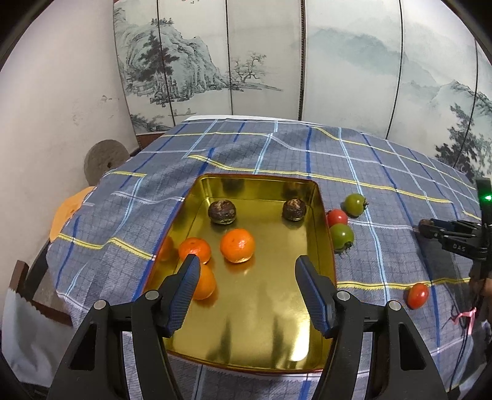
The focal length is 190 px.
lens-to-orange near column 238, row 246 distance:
205 millimetres
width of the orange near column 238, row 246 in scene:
40 millimetres
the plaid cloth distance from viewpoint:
197 millimetres
